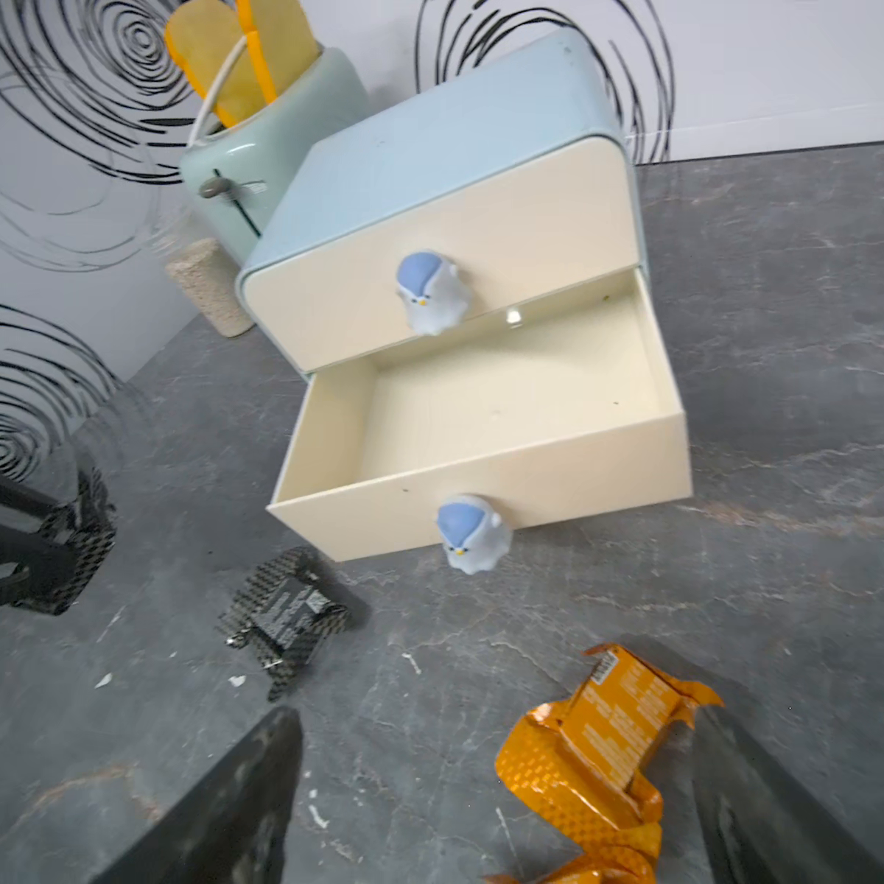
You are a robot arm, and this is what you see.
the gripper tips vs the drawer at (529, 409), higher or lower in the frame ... lower
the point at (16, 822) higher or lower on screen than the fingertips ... lower
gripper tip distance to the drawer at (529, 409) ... 17 centimeters
